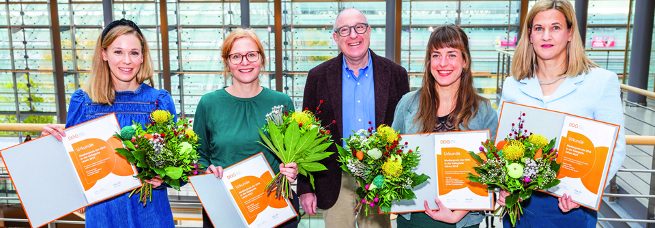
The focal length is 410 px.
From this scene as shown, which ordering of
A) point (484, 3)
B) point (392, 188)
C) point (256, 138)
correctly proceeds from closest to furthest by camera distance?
point (392, 188) < point (256, 138) < point (484, 3)

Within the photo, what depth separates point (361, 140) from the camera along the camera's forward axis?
1644 millimetres

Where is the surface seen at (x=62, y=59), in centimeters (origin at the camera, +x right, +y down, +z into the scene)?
(-810, -168, 1238)

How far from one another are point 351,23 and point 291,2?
31.0 feet

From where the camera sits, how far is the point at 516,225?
70.9 inches

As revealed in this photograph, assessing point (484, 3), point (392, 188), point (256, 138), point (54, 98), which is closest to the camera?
point (392, 188)

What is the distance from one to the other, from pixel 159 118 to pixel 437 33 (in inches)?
50.7

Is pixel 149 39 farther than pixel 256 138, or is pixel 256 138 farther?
pixel 149 39

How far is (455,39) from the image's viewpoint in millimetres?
1820

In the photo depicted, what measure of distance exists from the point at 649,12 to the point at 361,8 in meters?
6.53

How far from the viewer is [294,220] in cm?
208

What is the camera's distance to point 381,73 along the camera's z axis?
92.6 inches

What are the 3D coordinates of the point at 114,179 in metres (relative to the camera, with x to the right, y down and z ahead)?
(-0.97, 0.30, 1.85)

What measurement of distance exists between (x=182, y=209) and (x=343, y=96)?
6847mm

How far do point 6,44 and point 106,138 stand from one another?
45.6 feet

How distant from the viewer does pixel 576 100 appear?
1.73m

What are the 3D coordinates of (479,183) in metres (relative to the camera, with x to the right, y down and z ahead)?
(0.67, 0.31, 1.77)

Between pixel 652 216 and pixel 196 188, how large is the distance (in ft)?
10.8

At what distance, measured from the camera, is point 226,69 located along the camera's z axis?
2148mm

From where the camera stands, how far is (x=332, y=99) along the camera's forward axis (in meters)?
2.30

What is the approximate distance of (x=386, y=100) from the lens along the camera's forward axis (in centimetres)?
229

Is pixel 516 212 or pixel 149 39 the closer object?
pixel 516 212
